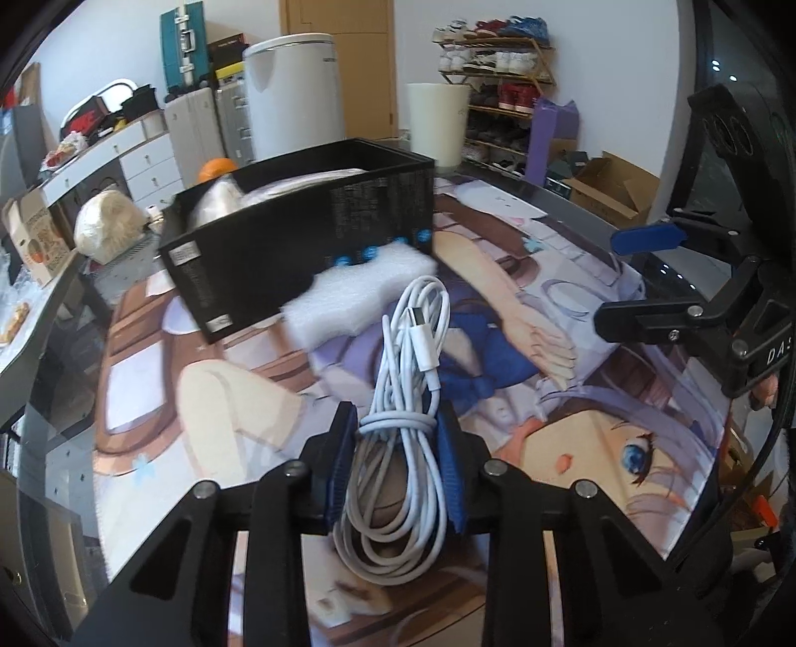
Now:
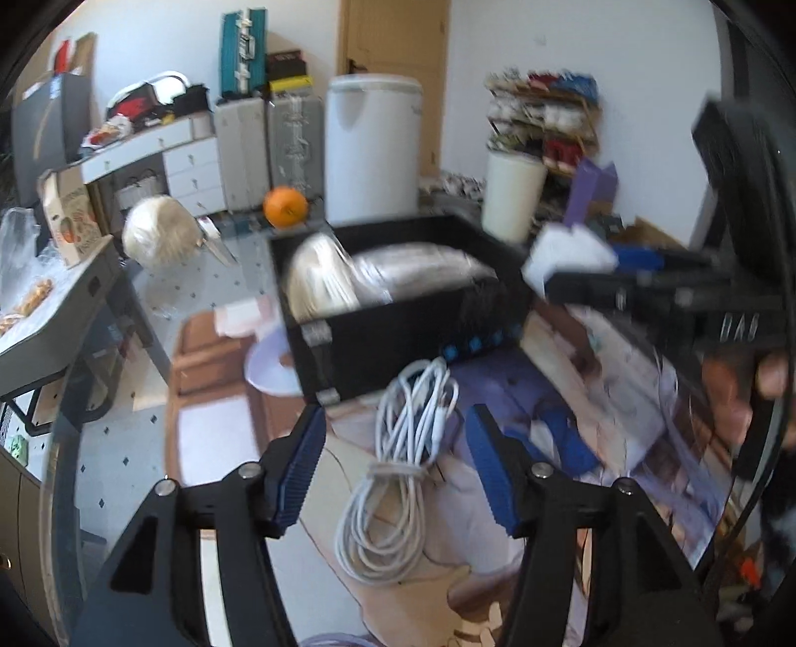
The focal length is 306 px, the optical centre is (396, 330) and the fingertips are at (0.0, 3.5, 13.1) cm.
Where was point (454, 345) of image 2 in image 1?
[347, 256]
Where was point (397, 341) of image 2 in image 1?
[278, 256]
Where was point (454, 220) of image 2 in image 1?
[355, 142]
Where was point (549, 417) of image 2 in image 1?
[466, 322]
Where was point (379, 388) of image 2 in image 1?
[275, 312]
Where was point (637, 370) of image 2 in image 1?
[587, 271]
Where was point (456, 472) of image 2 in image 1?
[341, 384]
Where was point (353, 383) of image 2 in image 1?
[244, 308]
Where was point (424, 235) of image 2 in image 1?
[323, 164]
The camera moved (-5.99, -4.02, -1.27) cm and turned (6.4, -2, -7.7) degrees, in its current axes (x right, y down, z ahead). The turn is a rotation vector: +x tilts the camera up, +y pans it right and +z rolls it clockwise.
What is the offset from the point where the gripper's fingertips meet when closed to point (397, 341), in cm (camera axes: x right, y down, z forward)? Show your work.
Same point in image 1: (278, 256)
Lens distortion: too large to triangulate
Depth: about 17.3 cm
Right of the camera = (x - centre x) * depth / focal length = (397 - 396) * 17.3 / 306 = 0.1 cm
Down from the camera = (y - centre y) * depth / focal length = (341 - 330) * 17.3 / 306 = 0.6 cm
From the fingertips = (right, down, depth) - fingertips = (0.1, 0.6, 17.3) - (0.0, 3.5, 13.1) = (0.1, -2.9, 4.2) cm
Between the fingers? no
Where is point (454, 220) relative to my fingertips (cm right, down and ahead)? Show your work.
Same point in image 1: (355, 142)
Lens distortion: too large to triangulate
Depth: about 27.3 cm
Right of the camera: about 5.5 cm
Down from the camera: about -10.5 cm
From the fingertips = (right, down, depth) - fingertips = (5.5, -10.5, 27.3) - (0.0, 3.5, 13.1) = (5.5, -14.0, 14.2) cm
Between the fingers? no
